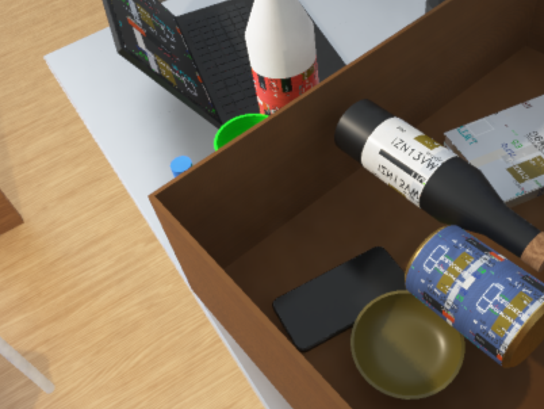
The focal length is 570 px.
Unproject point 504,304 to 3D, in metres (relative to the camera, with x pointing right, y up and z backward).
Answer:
(0.180, -0.077, -0.444)

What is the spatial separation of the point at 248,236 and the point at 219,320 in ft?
0.335

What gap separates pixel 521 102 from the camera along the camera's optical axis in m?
0.764

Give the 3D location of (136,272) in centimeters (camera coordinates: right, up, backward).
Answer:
(-43.1, -21.6, -180.9)

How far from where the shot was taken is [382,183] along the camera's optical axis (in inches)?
27.92

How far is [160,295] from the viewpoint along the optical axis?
1.744 meters

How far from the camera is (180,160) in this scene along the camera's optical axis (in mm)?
683

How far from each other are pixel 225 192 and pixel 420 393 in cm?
26.4

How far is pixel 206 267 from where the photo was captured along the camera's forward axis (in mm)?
487

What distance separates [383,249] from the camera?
639mm

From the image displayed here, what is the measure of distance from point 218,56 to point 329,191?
329mm

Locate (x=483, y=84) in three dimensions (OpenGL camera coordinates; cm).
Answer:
(29.4, 16.7, -79.5)

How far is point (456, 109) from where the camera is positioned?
0.772m

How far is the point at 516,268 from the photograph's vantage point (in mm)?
467

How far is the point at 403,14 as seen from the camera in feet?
3.041
